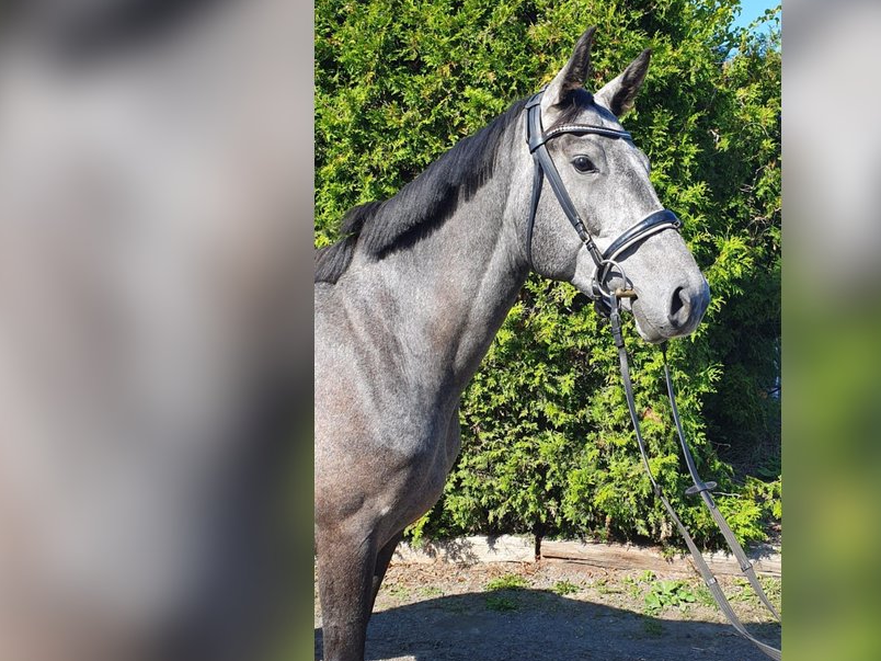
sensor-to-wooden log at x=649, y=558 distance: 11.2 feet
